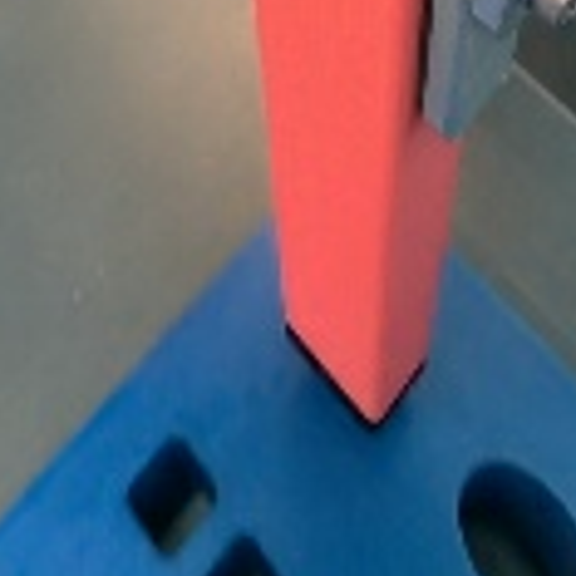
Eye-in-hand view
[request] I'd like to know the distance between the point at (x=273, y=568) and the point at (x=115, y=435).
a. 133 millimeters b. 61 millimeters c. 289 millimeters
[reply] b. 61 millimeters
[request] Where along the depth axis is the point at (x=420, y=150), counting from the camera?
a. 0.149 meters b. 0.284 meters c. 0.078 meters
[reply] a. 0.149 meters
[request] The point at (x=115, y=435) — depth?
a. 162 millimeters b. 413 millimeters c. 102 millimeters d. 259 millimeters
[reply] d. 259 millimeters
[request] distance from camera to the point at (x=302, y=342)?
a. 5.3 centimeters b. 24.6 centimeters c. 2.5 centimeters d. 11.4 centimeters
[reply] b. 24.6 centimeters
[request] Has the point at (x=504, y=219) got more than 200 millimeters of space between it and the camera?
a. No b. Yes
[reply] b. Yes
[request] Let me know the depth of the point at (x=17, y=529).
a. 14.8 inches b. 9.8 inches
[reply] b. 9.8 inches
